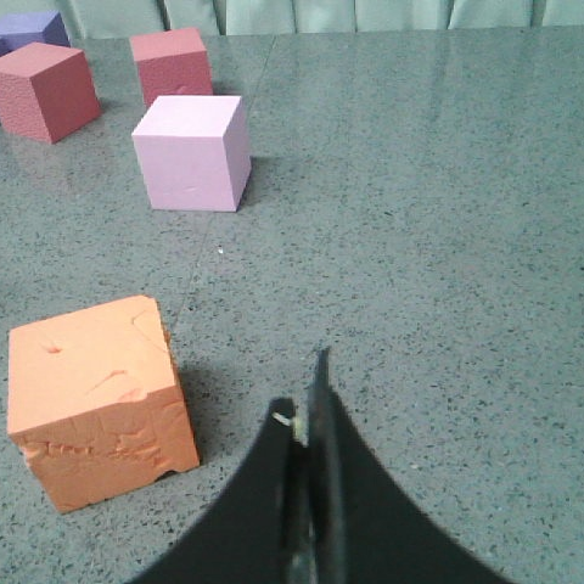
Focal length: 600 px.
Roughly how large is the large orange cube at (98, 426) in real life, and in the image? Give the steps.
True size ≈ 8.3 cm
Opposite edges: (69, 313), (117, 496)
Size in pixels = √((117 − 69)² + (496 − 313)²) = 189 px
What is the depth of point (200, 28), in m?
0.70
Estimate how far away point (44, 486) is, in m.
0.25
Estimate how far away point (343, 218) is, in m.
0.41
